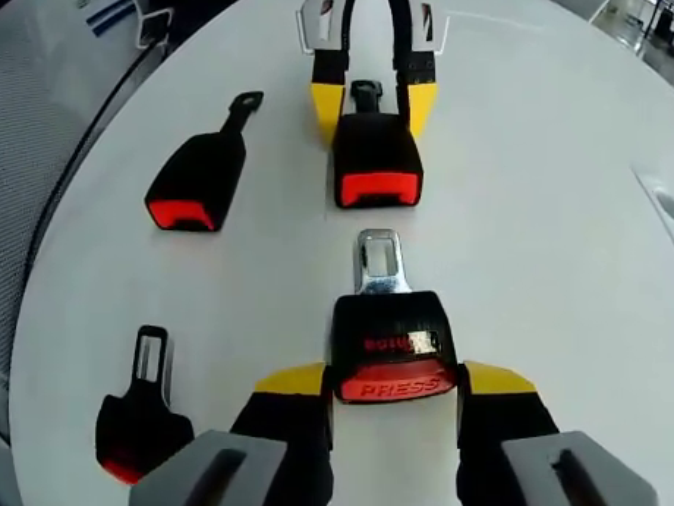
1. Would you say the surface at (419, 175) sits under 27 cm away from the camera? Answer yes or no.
Yes.
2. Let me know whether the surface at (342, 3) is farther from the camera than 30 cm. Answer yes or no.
No.
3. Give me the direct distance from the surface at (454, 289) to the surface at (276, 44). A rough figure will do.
38 cm.
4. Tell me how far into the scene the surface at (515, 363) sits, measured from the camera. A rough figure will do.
13 cm.
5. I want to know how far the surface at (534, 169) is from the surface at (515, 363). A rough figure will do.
15 cm.
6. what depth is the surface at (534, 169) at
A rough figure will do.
20 cm.
